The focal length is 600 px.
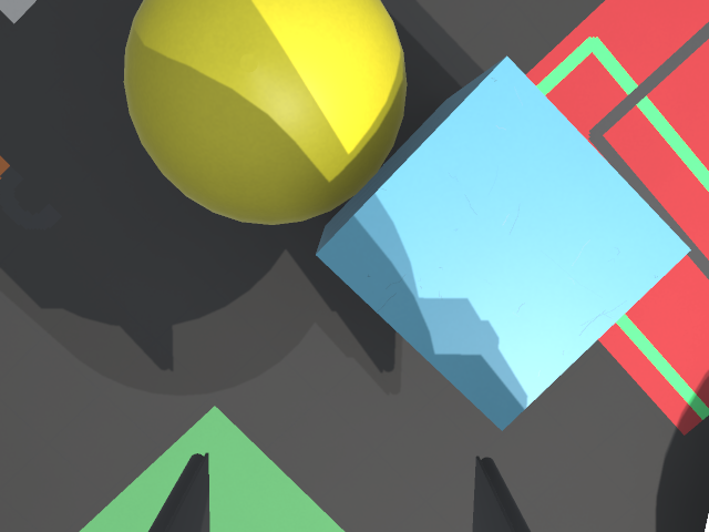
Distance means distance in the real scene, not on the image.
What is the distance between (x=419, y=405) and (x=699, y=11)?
0.410ft

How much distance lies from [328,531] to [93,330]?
0.09 meters

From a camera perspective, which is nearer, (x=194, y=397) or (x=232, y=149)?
(x=232, y=149)

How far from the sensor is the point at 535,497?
171 mm

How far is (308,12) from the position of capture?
0.10 meters

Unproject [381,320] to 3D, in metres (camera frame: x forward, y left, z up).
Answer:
(0.163, -0.007, -0.015)

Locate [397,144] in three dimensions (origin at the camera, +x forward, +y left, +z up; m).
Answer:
(0.156, -0.011, 0.031)

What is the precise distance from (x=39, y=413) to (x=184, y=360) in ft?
0.14

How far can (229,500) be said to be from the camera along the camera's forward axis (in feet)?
0.56

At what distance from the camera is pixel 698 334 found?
165 millimetres

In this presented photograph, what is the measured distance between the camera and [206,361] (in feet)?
0.54

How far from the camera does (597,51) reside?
15.3 cm

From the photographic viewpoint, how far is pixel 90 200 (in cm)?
15.6

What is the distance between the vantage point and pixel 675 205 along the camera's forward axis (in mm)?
159

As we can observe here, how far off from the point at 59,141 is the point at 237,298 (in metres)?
0.06

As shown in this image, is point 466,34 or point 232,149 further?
point 466,34

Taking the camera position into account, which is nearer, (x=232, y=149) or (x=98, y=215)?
(x=232, y=149)
